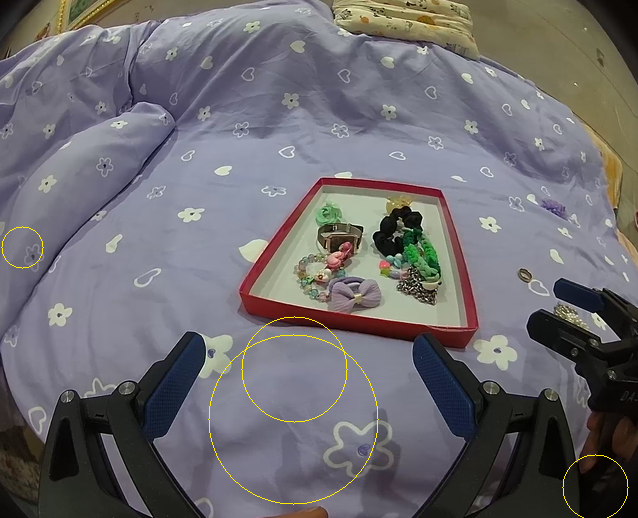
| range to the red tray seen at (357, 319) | 191 mm |
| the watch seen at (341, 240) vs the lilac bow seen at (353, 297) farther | the watch |
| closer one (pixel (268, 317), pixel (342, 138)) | pixel (268, 317) |
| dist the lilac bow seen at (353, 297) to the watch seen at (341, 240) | 85 mm |
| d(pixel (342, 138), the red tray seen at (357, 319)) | 474 mm |
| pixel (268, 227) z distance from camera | 336 mm |
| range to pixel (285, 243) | 306 mm |
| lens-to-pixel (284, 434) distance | 135 mm |
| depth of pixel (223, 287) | 248 mm |
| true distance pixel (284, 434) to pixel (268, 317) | 108 mm |
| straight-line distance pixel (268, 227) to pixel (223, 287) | 118 mm |
